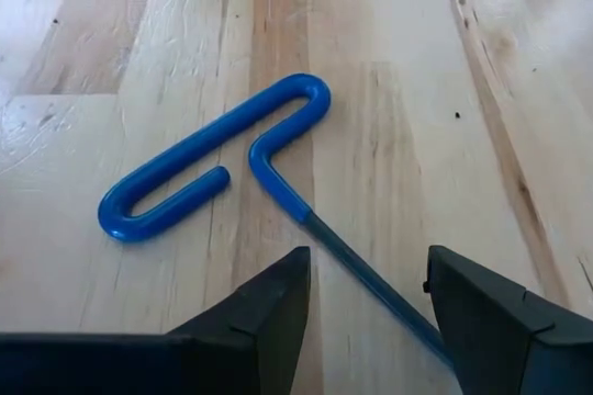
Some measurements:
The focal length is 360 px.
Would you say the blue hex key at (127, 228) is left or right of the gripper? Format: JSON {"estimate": "left"}
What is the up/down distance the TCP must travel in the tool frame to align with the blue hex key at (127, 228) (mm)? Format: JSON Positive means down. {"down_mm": -4}
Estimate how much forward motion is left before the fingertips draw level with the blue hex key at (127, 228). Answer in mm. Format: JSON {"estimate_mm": 15}
